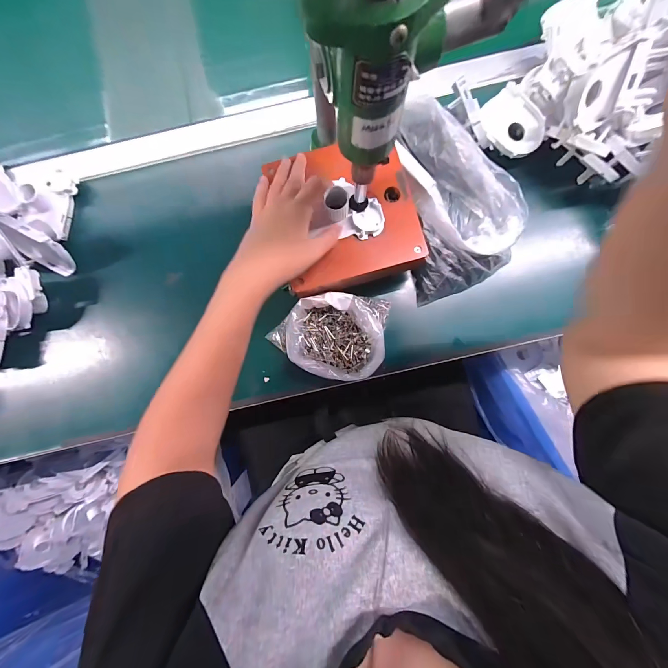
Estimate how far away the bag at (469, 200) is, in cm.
37.8
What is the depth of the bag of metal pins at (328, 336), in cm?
36.3
